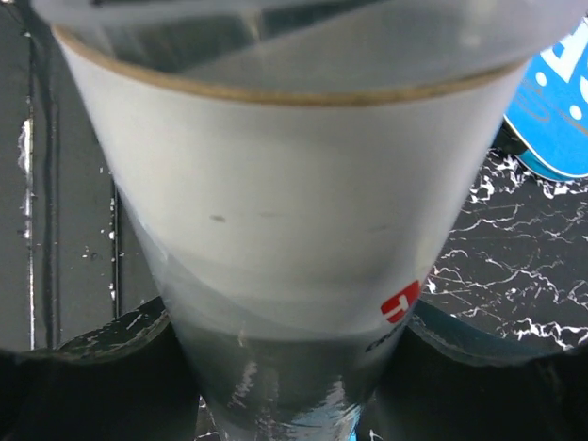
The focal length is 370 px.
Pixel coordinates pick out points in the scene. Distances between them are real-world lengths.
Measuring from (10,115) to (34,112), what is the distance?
16 millimetres

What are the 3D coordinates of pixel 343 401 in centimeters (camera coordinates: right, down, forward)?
(1.2, 4.6, 9.2)

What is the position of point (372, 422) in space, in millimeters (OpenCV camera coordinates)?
(84, 216, 387)

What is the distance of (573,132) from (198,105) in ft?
1.957

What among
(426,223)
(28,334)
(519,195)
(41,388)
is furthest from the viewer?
(519,195)

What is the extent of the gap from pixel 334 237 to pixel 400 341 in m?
0.036

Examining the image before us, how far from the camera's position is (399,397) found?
8.3 centimetres

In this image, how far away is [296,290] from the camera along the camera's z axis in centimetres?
6.6

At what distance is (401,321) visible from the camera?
8.2 cm

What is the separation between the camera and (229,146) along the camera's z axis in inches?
2.07

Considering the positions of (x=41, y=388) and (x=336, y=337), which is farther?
(x=336, y=337)

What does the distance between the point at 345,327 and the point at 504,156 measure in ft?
1.613

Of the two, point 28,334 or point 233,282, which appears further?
point 28,334

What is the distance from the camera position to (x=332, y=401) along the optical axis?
0.089 m

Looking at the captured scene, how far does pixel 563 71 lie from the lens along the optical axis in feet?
1.651

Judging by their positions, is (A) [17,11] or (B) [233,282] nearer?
(B) [233,282]

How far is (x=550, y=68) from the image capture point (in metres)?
0.494

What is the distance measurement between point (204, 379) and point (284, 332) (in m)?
0.035

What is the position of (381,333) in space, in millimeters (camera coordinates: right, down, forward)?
(19, 25, 82)

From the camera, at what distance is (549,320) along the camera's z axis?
1.597 ft

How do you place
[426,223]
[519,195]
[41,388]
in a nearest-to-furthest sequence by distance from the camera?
[41,388] < [426,223] < [519,195]

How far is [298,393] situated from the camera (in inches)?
3.28

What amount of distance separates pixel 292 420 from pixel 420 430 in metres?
0.033
